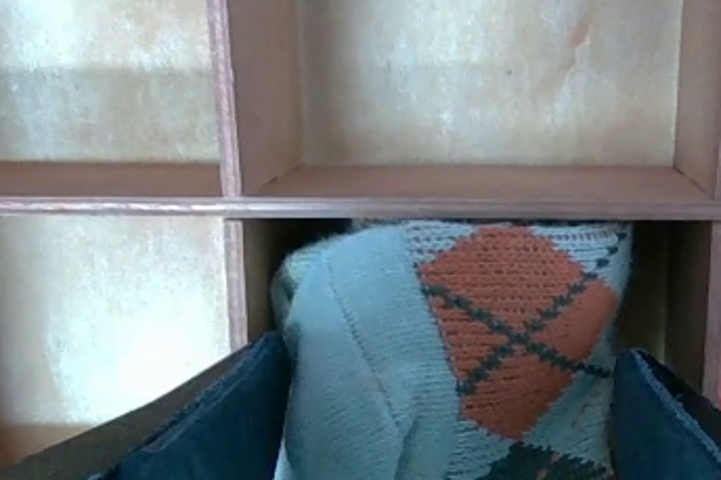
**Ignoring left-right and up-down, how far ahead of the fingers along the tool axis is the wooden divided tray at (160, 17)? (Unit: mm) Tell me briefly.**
Looks like 72 millimeters.

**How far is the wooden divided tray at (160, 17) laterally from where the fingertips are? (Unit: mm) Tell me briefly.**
Best guess: 65 millimeters to the left.

